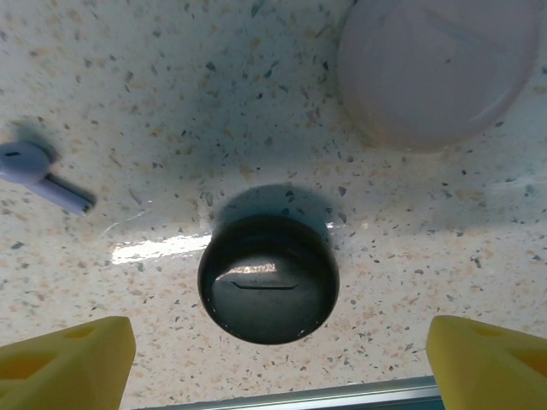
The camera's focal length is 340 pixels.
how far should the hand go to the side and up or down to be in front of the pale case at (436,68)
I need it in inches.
1.6 inches right / 2.6 inches up.

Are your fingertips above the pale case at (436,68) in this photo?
No.

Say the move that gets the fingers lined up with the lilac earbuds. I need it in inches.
3.0 inches left / 1.4 inches up.

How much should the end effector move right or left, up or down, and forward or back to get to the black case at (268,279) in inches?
0.1 inches left / 0.1 inches up / 0.8 inches forward.

